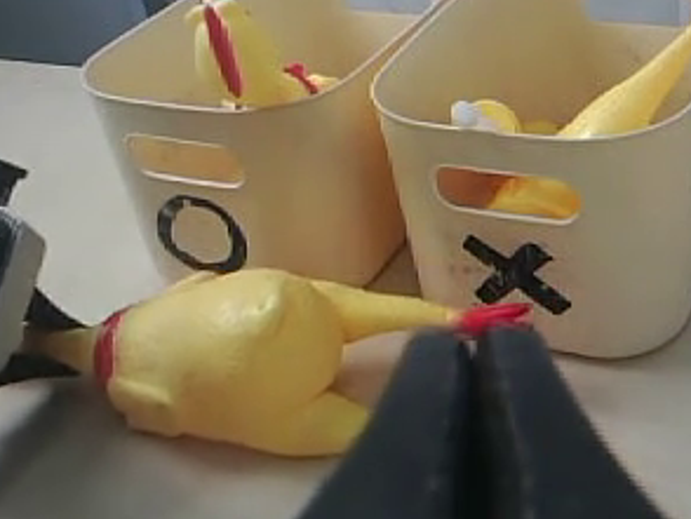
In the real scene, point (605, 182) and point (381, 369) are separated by 6.8 in, point to point.
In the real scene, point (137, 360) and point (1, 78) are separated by 22.8 in, point to point.
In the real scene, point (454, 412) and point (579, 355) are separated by 21.4 in, point to point.
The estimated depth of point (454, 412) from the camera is 3.9 in.
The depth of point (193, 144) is 24.8 in.
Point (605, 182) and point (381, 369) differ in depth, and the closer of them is point (605, 182).
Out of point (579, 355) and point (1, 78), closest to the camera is point (579, 355).
